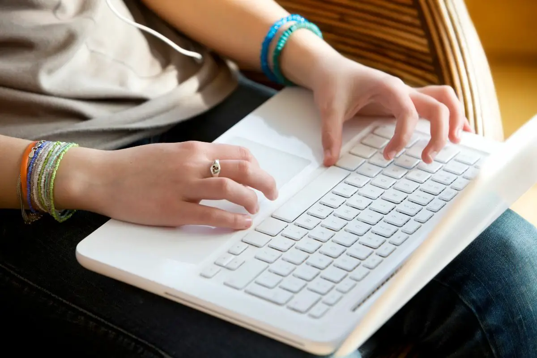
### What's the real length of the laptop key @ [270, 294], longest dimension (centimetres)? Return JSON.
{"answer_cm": 3.1}

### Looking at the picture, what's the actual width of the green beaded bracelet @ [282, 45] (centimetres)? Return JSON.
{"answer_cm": 5.5}

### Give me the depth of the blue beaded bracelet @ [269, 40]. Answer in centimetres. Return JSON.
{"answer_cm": 85.1}

